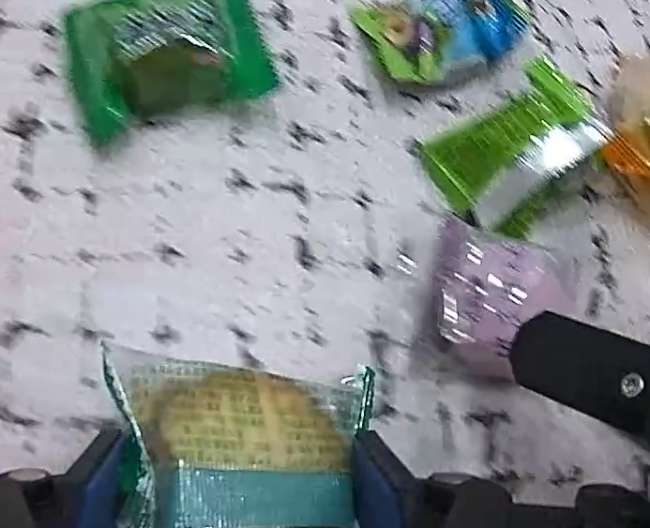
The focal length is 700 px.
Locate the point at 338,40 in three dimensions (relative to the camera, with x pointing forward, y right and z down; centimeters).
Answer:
(24.0, 0.6, -7.9)

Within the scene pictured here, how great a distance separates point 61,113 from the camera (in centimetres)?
20.1

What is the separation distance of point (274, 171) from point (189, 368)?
8.1 cm

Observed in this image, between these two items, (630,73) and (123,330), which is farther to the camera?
(630,73)

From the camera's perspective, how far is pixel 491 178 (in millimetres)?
210

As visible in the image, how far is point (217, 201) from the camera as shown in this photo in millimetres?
198

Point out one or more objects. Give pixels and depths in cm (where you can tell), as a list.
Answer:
- dark green packet (170, 52): 18.6 cm
- blue-green packet (442, 24): 22.8 cm
- teal band (258, 500)
- light green packet (517, 146): 20.3 cm

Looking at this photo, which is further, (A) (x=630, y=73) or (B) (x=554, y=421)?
(A) (x=630, y=73)

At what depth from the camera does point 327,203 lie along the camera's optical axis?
0.209m

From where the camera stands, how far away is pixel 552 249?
0.690 ft

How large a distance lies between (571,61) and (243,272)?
17.2 cm

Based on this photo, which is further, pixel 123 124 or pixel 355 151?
pixel 355 151

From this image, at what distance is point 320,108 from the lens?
0.224 m

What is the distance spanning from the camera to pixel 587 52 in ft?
0.922

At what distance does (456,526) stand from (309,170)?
141 mm

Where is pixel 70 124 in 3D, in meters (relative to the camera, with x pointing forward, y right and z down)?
(0.199, -0.076, -0.043)

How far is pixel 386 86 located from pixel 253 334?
10.4 centimetres

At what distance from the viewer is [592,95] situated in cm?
25.8
